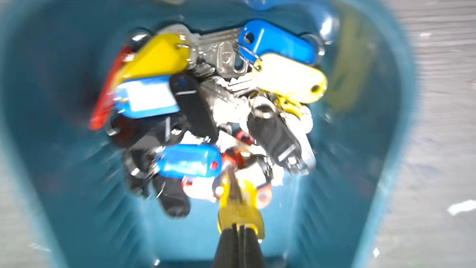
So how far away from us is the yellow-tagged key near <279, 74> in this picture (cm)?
~12.4 cm.
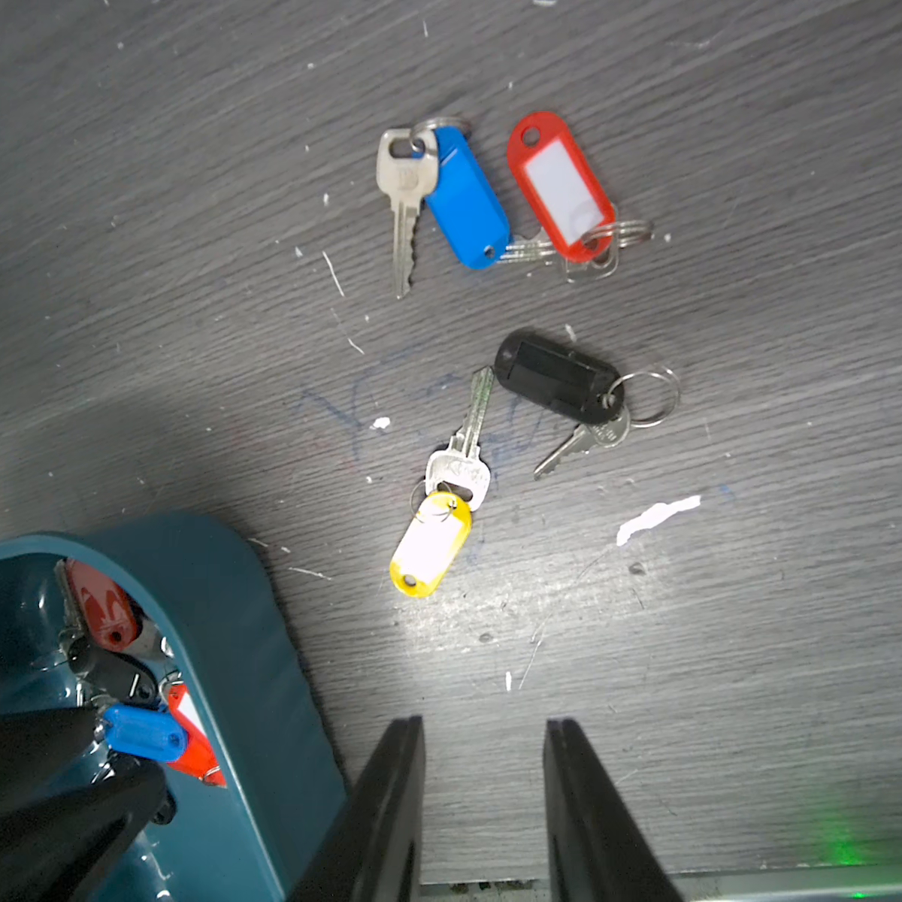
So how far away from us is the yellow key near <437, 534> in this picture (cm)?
~20.7 cm.
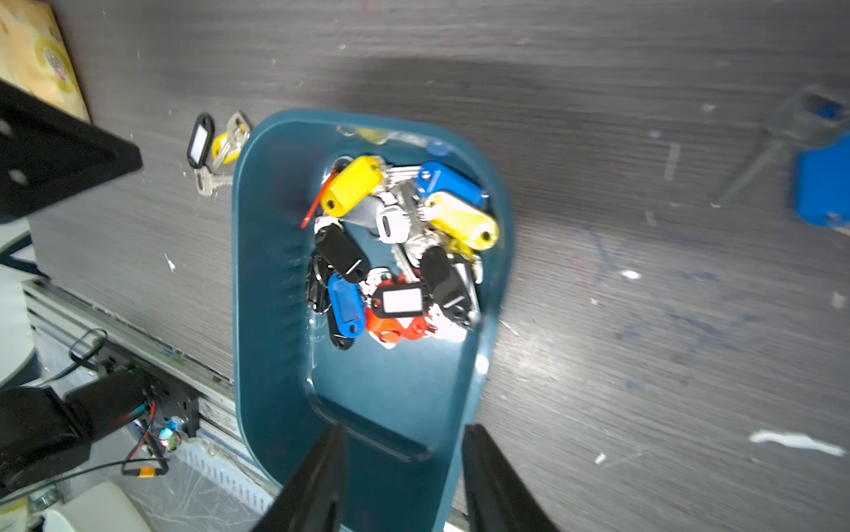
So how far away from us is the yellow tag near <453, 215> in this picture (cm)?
~17.5 cm.
